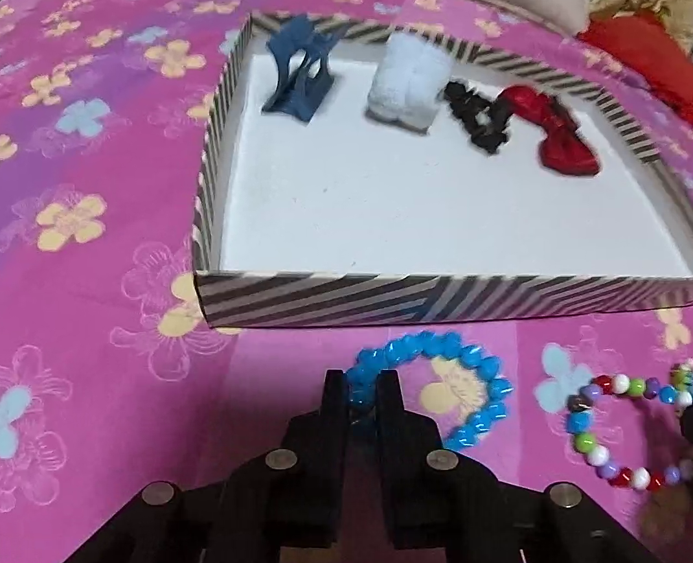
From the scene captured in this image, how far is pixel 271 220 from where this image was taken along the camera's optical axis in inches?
6.86

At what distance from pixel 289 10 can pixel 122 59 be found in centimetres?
17.9

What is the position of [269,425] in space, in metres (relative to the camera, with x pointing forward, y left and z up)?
(0.129, 0.027, -0.049)

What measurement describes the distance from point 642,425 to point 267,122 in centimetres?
25.9

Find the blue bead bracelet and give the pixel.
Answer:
(438, 386)

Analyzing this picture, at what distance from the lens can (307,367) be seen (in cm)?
14.3

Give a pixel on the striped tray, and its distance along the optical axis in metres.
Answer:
(428, 298), 0.136 metres

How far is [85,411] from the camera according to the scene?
11.6 cm

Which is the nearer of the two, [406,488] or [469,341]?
[406,488]

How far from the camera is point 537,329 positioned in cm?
16.8

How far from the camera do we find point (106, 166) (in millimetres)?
180

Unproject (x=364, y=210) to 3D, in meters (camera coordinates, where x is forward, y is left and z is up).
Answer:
(0.188, -0.009, 0.034)

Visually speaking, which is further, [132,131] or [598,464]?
[132,131]

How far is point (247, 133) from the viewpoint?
0.203 m

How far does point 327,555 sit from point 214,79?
0.273 m

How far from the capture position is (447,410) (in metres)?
0.142

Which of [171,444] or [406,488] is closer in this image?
[406,488]

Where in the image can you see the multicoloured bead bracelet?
[619, 428]

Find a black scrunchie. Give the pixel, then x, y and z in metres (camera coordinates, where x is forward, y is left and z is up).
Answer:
(477, 118), at (0.245, -0.088, 0.111)

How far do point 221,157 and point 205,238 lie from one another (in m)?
0.056

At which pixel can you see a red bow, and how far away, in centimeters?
(557, 140), 23.9 centimeters

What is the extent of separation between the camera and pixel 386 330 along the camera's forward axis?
0.156 m

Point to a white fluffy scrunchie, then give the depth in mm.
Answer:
[405, 84], 206 mm
